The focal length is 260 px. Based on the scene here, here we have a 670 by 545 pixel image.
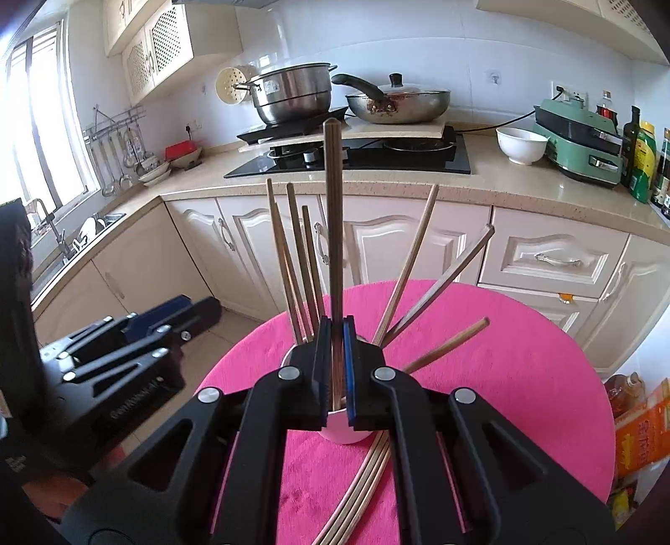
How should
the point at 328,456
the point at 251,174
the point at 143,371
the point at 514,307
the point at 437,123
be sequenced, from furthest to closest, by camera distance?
the point at 251,174, the point at 437,123, the point at 514,307, the point at 328,456, the point at 143,371

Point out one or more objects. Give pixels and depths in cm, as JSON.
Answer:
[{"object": "cup", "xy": [341, 427], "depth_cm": 17.7}]

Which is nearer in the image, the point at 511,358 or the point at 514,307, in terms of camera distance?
the point at 511,358

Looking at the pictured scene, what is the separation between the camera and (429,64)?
0.700 meters

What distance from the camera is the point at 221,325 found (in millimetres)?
1284

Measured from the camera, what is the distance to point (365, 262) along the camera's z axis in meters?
0.685

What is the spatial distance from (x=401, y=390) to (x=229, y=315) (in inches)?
56.52

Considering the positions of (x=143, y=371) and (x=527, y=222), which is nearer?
(x=143, y=371)

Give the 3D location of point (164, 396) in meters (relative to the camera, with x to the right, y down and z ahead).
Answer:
(-0.062, 0.050, 0.068)

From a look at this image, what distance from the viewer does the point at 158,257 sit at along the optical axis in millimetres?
934

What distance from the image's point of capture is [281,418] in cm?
6.2

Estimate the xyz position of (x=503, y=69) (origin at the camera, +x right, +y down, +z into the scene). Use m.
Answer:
(0.590, -0.671, 0.585)

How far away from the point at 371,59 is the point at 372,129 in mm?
460

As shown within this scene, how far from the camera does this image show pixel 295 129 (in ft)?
2.220

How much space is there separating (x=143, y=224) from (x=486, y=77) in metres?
1.439

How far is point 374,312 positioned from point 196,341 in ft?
4.051

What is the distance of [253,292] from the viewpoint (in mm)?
1051

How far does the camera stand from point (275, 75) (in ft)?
1.980
